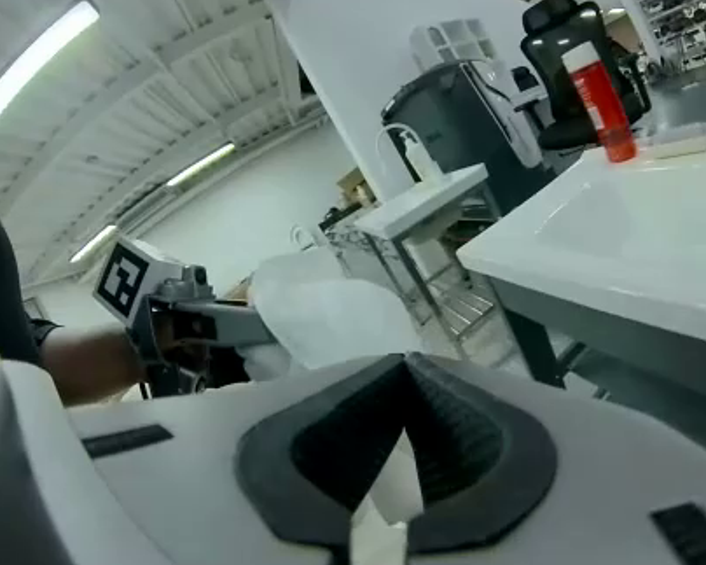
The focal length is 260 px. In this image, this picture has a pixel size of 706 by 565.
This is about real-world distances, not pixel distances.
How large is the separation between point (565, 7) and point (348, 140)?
5.101 ft

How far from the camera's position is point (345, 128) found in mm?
1501

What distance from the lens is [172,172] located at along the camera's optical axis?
11.956 ft

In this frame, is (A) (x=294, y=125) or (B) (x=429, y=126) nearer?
(B) (x=429, y=126)

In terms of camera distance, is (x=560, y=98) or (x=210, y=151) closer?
(x=560, y=98)

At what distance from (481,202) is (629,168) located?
799 millimetres

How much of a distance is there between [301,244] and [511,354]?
4330 millimetres

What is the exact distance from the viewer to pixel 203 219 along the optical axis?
4.556 metres

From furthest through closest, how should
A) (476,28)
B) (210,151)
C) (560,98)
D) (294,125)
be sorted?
(294,125)
(210,151)
(476,28)
(560,98)

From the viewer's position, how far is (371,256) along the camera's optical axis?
1882 mm

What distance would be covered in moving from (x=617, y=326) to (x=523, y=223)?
0.729 feet

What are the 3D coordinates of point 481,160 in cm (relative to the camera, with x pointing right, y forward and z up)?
(68.2, 119.4, 64.7)

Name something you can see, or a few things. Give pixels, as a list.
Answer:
- towel (310, 303)

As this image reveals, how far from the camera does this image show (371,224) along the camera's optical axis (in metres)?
1.110

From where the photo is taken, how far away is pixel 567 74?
0.831 meters

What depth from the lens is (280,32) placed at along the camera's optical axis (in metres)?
1.787

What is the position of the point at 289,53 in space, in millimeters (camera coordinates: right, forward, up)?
(-804, 2163, 2349)

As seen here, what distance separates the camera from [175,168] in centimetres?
357.8
